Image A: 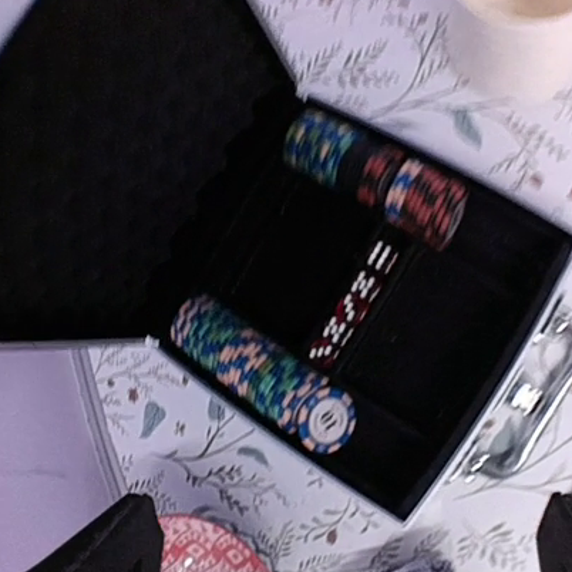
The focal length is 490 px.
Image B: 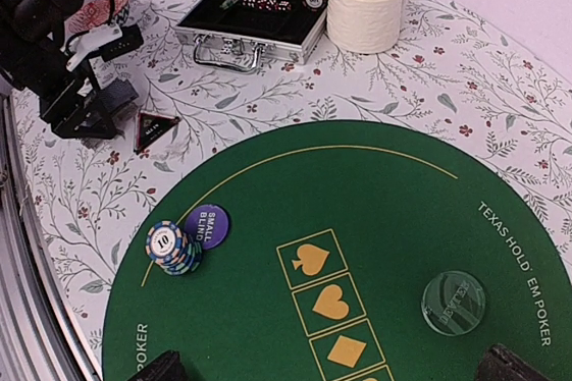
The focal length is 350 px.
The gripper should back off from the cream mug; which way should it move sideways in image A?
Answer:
Left
